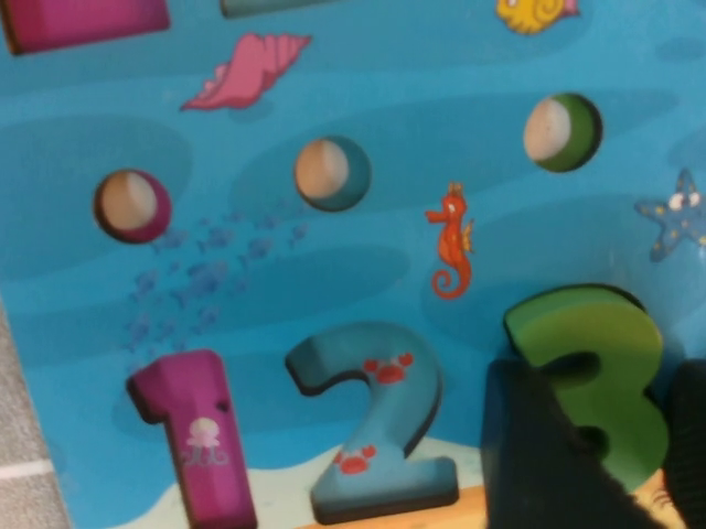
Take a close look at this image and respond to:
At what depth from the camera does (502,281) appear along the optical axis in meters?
0.116

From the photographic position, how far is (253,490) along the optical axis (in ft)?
0.412

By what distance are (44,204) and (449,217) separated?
6.7 centimetres

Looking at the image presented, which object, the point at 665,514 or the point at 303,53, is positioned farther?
the point at 665,514

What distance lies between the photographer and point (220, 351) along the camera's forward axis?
0.388ft

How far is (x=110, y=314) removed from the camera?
0.116m

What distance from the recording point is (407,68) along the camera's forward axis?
0.108m

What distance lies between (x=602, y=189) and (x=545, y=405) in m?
0.040

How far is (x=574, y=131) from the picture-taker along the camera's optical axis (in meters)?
0.111

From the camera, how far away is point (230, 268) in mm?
114

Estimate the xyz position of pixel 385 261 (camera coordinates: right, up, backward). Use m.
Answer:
(0.005, 0.002, -0.115)

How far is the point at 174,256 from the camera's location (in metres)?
0.114

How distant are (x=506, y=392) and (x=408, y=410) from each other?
2.6 cm

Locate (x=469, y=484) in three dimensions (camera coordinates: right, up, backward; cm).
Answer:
(2.1, -4.0, -12.6)

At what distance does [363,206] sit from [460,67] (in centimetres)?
2.7

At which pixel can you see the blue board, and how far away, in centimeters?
(364, 89), 10.8 centimeters
